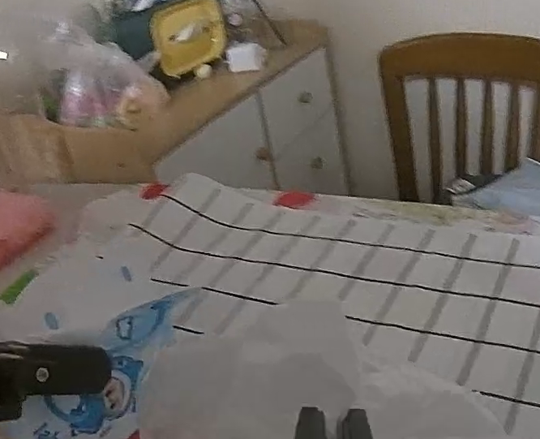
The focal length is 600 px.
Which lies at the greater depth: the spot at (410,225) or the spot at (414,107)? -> I think the spot at (414,107).
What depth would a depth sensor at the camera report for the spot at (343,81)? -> 123.3 centimeters or so.
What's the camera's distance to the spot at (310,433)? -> Looks like 10.8 centimeters.
